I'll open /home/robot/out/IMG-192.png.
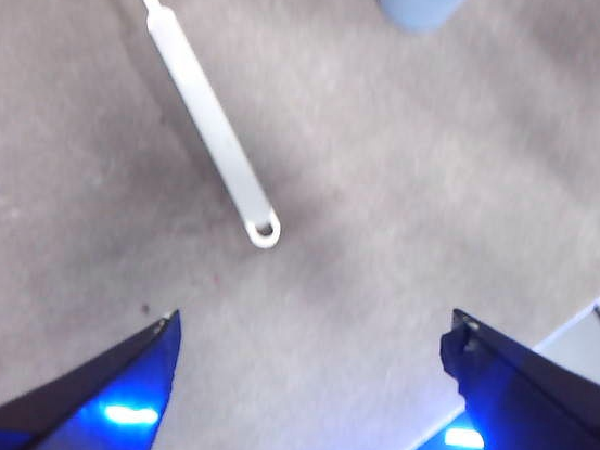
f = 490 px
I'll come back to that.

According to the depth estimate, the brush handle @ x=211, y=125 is 321 mm from the camera.
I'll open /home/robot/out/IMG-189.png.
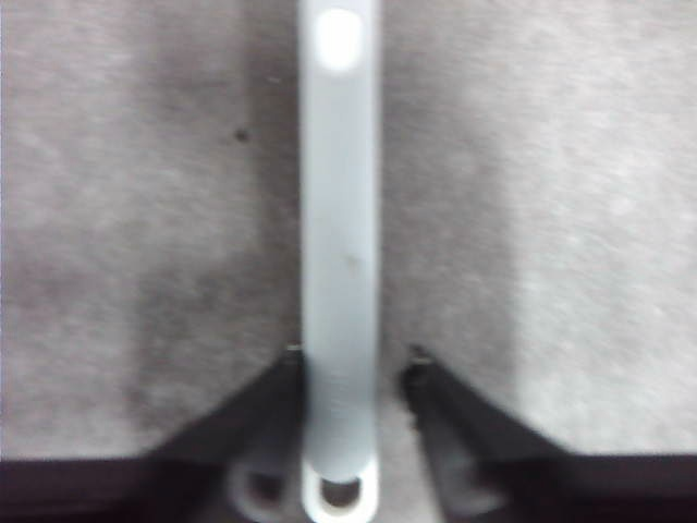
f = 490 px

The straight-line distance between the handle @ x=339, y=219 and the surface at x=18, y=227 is 83 mm.
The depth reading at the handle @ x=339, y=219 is 122 mm.
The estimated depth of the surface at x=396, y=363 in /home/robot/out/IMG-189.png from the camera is 139 mm.
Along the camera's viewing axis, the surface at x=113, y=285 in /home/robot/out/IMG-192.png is 289 mm out.
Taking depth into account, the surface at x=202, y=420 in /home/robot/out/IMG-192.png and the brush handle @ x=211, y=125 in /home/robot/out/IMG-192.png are 179 mm apart.
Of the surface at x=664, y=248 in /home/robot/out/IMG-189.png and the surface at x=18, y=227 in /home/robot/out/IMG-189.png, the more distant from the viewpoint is the surface at x=664, y=248 in /home/robot/out/IMG-189.png.
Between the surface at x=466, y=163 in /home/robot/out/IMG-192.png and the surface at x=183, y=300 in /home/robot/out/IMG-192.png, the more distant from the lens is the surface at x=466, y=163 in /home/robot/out/IMG-192.png.
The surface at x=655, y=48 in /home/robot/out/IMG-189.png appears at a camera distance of 162 mm.
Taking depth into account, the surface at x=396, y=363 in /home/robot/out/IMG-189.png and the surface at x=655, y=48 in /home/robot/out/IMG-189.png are 133 mm apart.
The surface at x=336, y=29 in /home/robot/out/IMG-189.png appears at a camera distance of 122 mm.
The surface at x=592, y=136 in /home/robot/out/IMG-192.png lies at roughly 363 mm from the camera.
